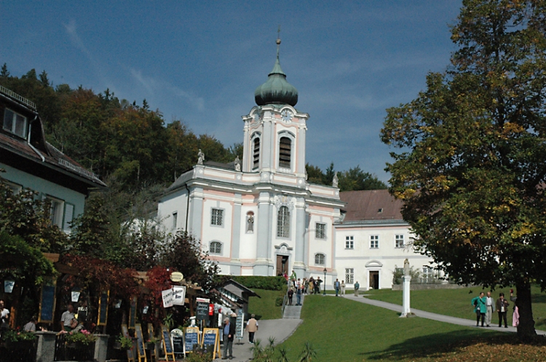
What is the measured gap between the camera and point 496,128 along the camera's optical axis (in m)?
19.0

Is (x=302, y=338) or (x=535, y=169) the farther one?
(x=302, y=338)

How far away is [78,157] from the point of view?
69125 mm

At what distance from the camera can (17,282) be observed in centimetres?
1639

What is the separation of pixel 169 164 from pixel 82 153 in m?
9.60

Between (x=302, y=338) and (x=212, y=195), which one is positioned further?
(x=212, y=195)

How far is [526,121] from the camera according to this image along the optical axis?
19516mm

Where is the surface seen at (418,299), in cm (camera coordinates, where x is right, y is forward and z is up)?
(847, 3966, -691)

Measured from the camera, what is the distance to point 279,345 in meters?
29.3

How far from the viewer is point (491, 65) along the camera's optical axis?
20.1 m

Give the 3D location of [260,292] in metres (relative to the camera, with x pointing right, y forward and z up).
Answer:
(-0.85, 48.53, -7.94)

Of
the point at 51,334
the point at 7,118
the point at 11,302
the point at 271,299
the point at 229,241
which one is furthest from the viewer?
the point at 229,241

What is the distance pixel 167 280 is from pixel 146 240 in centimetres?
1008

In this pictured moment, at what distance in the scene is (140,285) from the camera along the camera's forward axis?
21.2 m

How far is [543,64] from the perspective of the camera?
18656 mm

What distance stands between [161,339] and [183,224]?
36315mm

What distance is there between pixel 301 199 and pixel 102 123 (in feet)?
84.4

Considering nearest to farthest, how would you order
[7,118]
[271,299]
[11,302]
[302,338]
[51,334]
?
1. [51,334]
2. [11,302]
3. [7,118]
4. [302,338]
5. [271,299]

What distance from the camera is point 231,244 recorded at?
5659cm

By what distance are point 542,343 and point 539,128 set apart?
593 cm

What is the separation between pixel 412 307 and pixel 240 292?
9405mm

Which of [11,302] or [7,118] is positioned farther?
[7,118]

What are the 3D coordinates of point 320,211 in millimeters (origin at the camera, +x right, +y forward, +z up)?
(4325, 61969, -2806)
